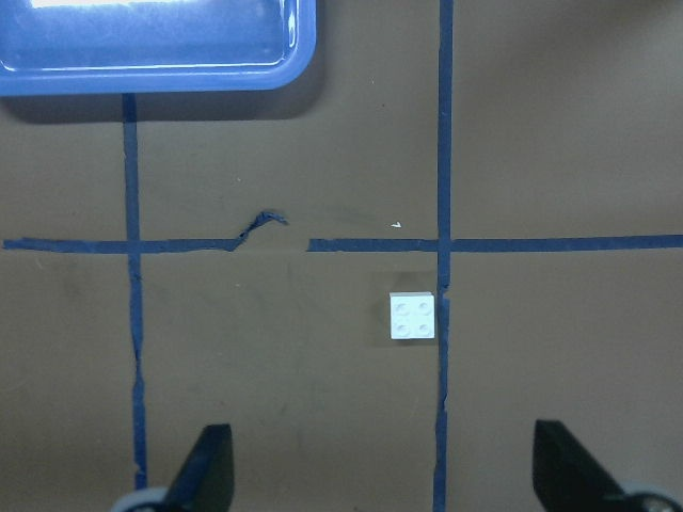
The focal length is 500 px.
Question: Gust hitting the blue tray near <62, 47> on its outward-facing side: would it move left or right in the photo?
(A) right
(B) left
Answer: (A)

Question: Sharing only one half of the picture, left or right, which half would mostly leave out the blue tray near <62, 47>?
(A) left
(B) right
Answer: (B)

